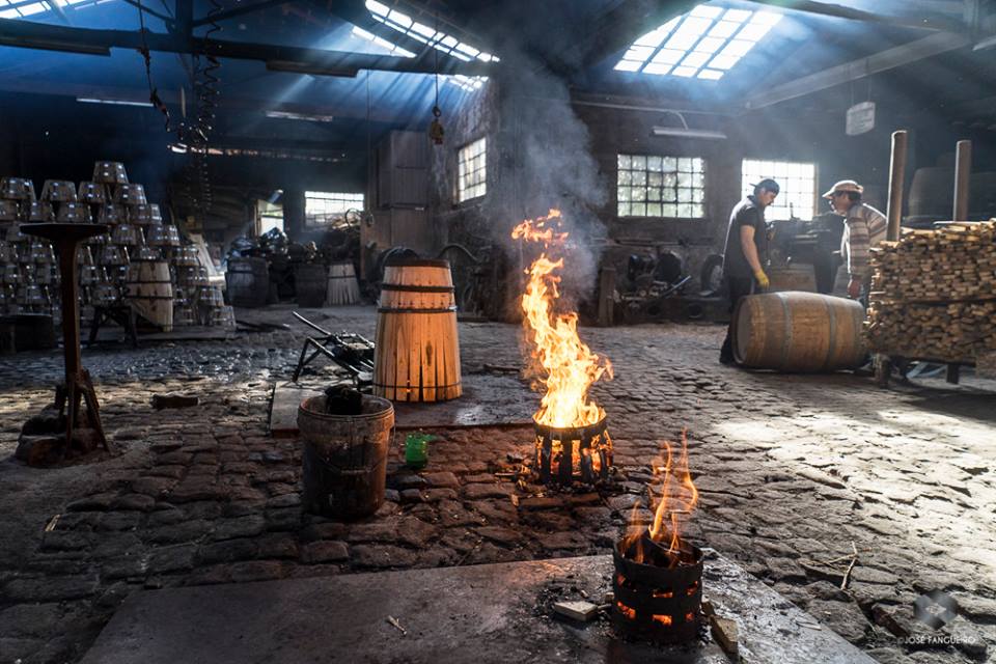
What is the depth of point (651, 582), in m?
1.992
